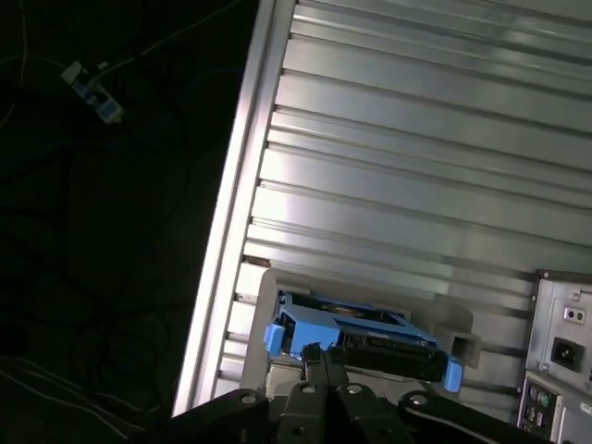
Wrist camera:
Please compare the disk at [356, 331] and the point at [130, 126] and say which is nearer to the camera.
the disk at [356, 331]
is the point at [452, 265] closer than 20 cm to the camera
no
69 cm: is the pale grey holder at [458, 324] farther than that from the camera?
no
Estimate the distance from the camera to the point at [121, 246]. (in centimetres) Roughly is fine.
119 cm
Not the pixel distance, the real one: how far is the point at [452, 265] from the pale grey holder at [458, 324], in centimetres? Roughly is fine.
6 cm
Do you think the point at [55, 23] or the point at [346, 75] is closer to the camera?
the point at [346, 75]
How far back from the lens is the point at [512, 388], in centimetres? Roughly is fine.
37 cm
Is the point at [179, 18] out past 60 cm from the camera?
yes
